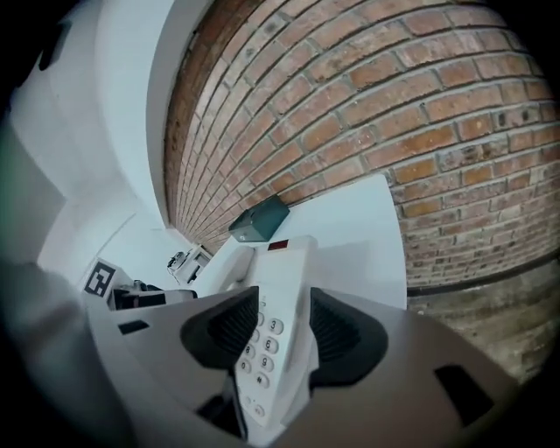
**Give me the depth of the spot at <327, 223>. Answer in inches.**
11.6 in.

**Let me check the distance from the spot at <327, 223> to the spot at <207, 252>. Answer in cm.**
214.8 cm.

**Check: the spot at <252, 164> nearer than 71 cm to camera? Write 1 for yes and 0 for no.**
1

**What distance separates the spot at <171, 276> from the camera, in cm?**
215.7 cm.

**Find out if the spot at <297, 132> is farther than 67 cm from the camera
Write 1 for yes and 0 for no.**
0

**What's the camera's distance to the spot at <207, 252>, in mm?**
1940 mm.

